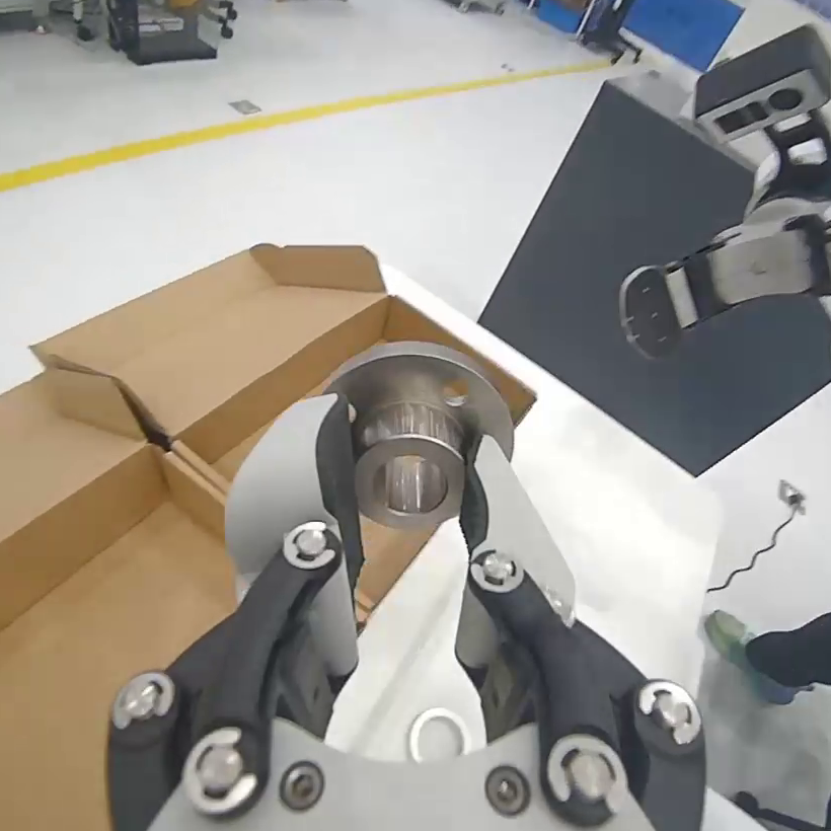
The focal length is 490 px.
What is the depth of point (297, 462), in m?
0.10
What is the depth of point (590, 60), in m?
5.18
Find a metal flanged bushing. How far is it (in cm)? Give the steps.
Pixel: (422, 399)
Opposite edges: (404, 342), (449, 517)
Size in pixels = √((449 - 404)² + (517 - 342)²) = 181 px
True size ≈ 4.9 cm
Distance from the camera = focal length · true size / size in pixels = 490 · 4.9 / 181 = 13.3 cm
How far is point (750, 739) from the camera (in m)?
1.20
